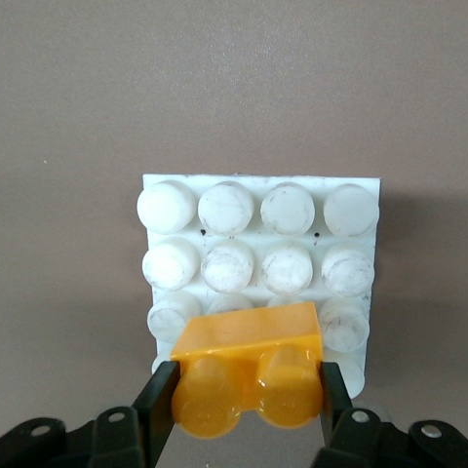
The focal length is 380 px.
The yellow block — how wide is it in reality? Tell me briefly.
Side to side, the width of the yellow block is about 2.3 inches.
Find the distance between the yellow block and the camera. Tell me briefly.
The yellow block has a depth from the camera of 6.1 inches.
